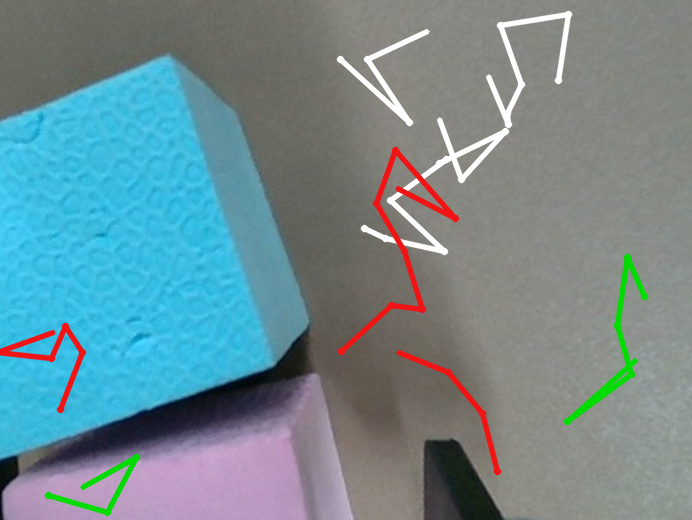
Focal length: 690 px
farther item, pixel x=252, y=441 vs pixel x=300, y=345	pixel x=300, y=345
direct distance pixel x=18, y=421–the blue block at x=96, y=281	3.0 centimetres
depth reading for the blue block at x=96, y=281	12.2 centimetres
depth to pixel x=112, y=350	12.2 centimetres
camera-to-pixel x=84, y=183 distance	12.2 centimetres
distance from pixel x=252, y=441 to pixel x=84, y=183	5.6 centimetres
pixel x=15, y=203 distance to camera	12.2 centimetres
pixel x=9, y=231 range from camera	12.2 centimetres
